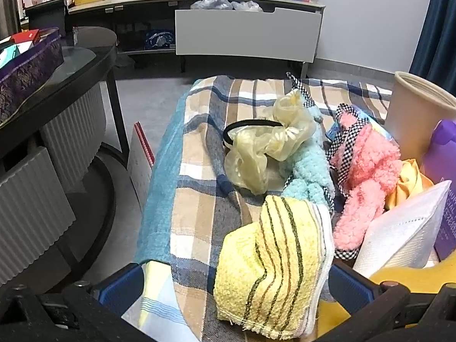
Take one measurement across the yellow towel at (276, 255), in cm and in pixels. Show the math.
Physical size ≈ 8.3 cm
Endpoints: (255, 332), (292, 198)
Size in the image = √((292 - 255)² + (332 - 198)²) = 139 px
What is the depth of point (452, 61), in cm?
106.0
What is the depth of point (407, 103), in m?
0.24
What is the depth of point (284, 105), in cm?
22.6
